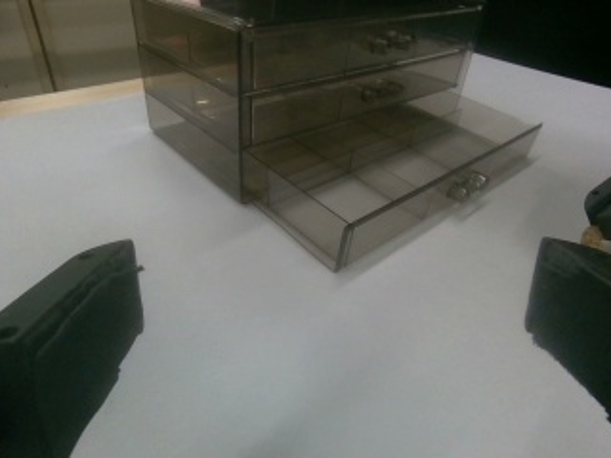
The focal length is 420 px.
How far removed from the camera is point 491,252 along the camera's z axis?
24.2 cm

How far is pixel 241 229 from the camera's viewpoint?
9.40 inches

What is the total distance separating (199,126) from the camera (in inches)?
10.31

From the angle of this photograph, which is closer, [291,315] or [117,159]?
[291,315]

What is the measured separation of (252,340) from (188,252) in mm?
67

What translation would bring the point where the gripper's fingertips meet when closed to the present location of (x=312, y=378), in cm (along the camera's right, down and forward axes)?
(-0.3, 5.3, 5.3)

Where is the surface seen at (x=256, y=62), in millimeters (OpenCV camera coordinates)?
(-25, -86, 212)

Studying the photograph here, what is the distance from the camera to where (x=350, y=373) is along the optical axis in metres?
0.17

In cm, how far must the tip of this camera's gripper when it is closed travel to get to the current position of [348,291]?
9.8

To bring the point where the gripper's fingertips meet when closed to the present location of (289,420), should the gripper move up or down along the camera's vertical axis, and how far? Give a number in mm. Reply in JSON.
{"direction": "down", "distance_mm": 63}

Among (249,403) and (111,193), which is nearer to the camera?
(249,403)

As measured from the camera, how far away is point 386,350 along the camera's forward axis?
182 mm

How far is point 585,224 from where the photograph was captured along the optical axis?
275mm

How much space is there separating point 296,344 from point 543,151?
0.966 feet

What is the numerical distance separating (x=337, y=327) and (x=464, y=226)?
12.1 centimetres

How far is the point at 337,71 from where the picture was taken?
10.03 inches

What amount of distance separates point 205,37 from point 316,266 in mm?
137

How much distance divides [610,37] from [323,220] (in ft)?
2.59

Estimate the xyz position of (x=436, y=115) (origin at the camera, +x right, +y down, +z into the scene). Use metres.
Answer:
(0.112, -0.098, 0.361)

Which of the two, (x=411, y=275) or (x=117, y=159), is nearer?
(x=411, y=275)

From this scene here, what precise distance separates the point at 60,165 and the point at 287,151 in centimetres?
15.6

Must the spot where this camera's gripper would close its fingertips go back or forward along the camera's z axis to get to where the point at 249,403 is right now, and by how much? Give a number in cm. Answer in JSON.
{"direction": "forward", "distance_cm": 4.2}

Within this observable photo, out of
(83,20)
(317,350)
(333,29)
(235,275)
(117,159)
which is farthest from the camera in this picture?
(83,20)

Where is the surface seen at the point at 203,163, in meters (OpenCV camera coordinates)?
(-0.069, -0.044, 0.275)

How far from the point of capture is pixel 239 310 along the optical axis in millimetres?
192

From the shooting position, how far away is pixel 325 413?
156 mm

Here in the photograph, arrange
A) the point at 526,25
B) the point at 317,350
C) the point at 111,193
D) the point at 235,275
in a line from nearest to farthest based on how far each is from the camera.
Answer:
1. the point at 317,350
2. the point at 235,275
3. the point at 111,193
4. the point at 526,25
